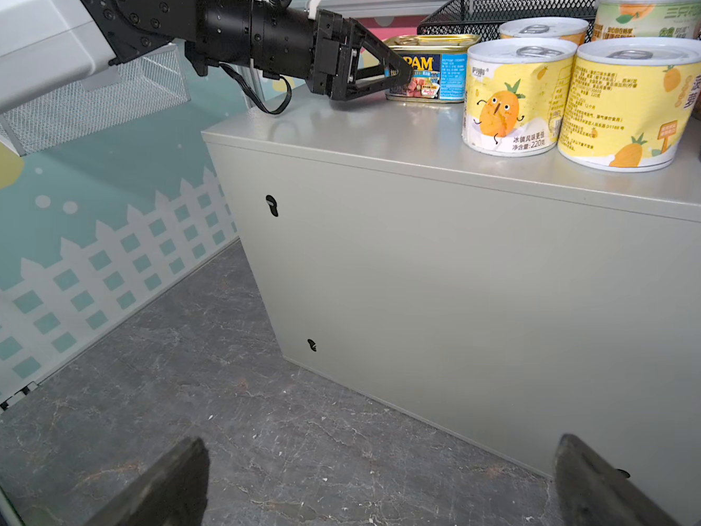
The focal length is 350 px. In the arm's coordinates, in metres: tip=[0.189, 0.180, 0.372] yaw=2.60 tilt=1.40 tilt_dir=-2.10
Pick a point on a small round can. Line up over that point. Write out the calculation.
Small round can: pixel (520, 71)
Spot straight below the gripper: below the image
Gap right in the image ≈ 0.100 m
Gap up in the image ≈ 0.212 m
Image right, in the arm's axes = (cos(yaw), sin(yaw)) = (cos(2.60), sin(2.60)) = (-0.857, 0.516)
Image up, in the arm's axes = (-sin(yaw), cos(yaw)) = (-0.516, -0.857)
Move = gap right × image right + gap up × image up = 0.100 × (-0.857, 0.516) + 0.212 × (-0.516, -0.857) = (-0.195, -0.130) m
New position = tip + move = (0.189, 0.180) + (-0.195, -0.130) = (-0.006, 0.050) m
Length of the move = √((-0.195)² + (-0.130)²) = 0.234 m
Lined up already (within 0.02 m)? 0.234 ≥ 0.02, so no
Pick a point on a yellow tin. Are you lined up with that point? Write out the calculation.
Yellow tin: pixel (432, 53)
Spot straight below the gripper: below the image
Gap right in the image ≈ 0.059 m
Gap up in the image ≈ 0.345 m
Image right, in the arm's axes = (cos(yaw), sin(yaw)) = (cos(2.60), sin(2.60)) = (-0.857, 0.516)
Image up, in the arm's axes = (-sin(yaw), cos(yaw)) = (-0.516, -0.857)
Move = gap right × image right + gap up × image up = 0.059 × (-0.857, 0.516) + 0.345 × (-0.516, -0.857) = (-0.229, -0.265) m
New position = tip + move = (0.189, 0.180) + (-0.229, -0.265) = (-0.040, -0.085) m
Length of the move = √((-0.229)² + (-0.265)²) = 0.350 m
Lined up (within 0.02 m)? 0.350 ≥ 0.02, so no
